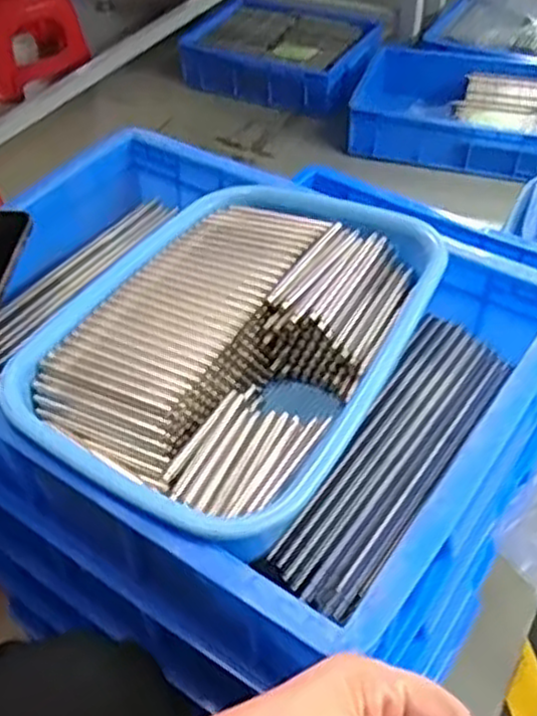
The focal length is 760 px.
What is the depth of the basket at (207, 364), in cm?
50.7
